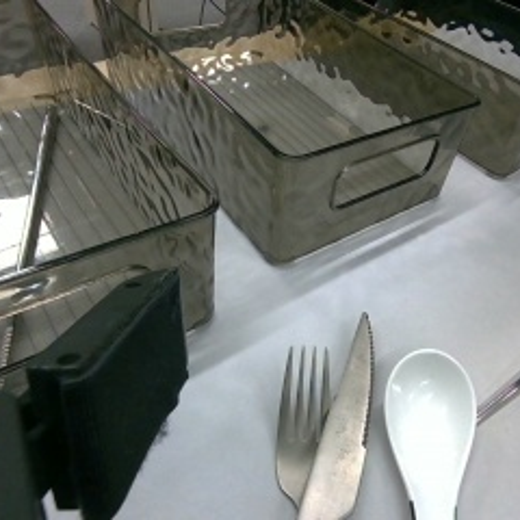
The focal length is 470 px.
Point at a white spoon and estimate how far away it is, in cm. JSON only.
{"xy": [430, 419], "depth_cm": 22.3}
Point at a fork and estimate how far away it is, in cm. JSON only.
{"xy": [302, 419], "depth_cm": 21.1}
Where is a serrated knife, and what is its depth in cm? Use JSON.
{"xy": [345, 423], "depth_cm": 20.4}
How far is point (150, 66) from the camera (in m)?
0.31
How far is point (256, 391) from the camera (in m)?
0.22
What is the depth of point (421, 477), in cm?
20.3
